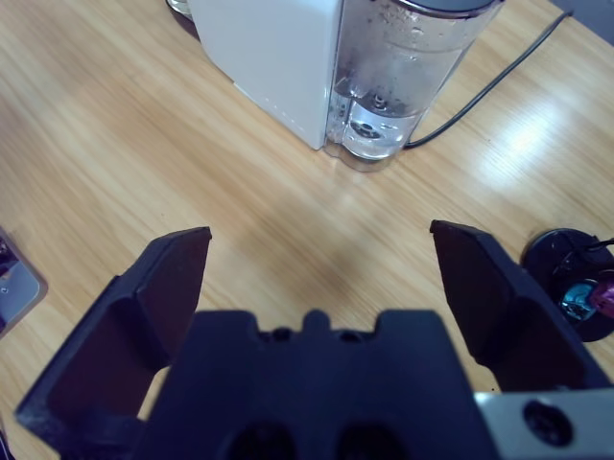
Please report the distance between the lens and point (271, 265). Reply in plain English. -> I'd say 26.8 cm.
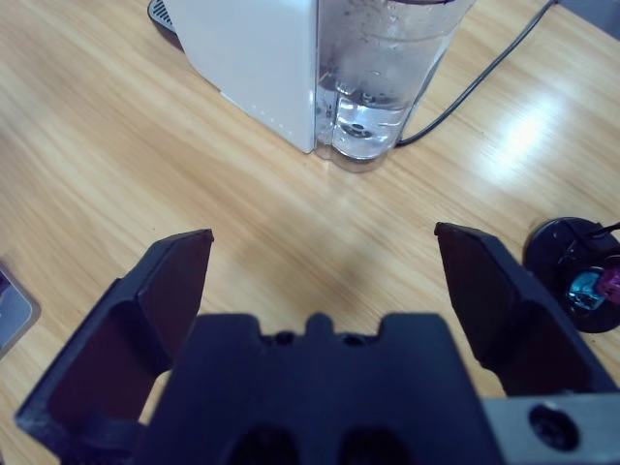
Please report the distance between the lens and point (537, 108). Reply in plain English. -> I'd say 32.8 cm.
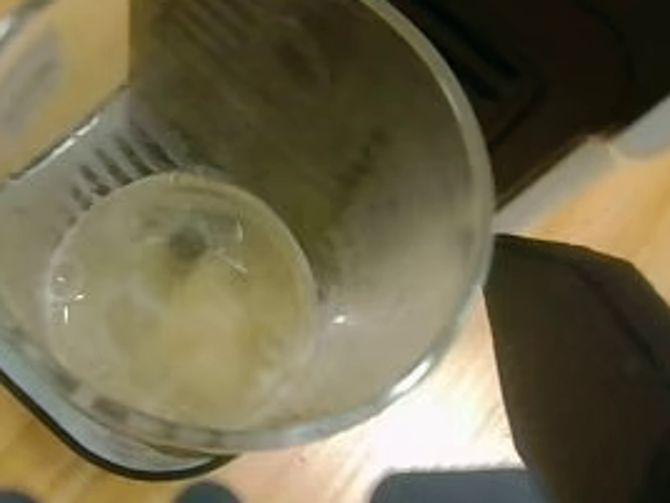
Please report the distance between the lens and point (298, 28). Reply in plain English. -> I'd say 12.0 cm.
